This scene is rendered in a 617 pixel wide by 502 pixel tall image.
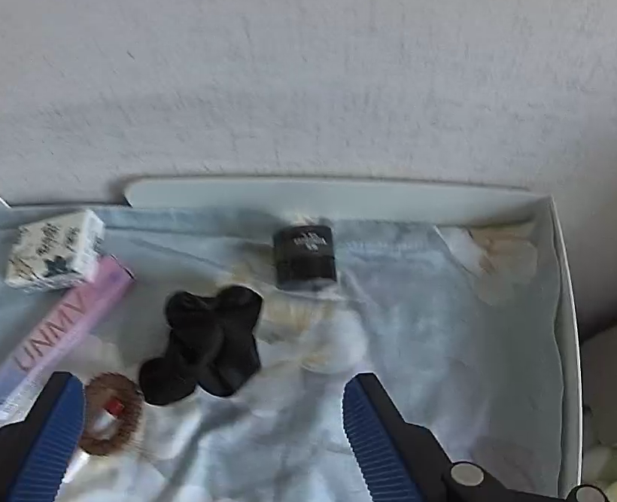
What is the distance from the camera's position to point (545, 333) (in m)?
0.222

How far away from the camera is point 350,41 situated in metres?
0.167

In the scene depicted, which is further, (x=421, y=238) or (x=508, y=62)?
(x=421, y=238)

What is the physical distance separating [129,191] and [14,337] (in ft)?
0.390

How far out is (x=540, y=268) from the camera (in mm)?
237

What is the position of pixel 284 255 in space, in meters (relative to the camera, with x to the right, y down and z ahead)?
(-0.012, 0.002, 0.237)

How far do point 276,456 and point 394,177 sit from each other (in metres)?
0.157

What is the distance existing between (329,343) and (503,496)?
16.8cm

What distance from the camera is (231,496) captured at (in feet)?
0.678

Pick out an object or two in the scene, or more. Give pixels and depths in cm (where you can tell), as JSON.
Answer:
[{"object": "flower-print box", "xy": [54, 250], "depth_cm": 24.4}, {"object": "brown hair ring", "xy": [108, 415]}, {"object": "black scrunchie", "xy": [206, 344], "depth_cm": 21.2}, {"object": "long pink-violet UNMV box", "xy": [60, 344], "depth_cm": 23.2}, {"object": "black jar", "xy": [304, 257], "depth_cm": 23.4}]

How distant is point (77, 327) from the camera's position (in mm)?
238

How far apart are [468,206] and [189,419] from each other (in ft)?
0.626

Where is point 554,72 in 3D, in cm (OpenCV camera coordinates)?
(11.0, -7.4, 16.8)

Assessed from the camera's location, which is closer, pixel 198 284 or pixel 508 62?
pixel 508 62

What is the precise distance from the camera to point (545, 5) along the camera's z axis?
14.0 cm

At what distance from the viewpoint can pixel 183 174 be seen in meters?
0.252

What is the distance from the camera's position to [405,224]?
0.266 metres
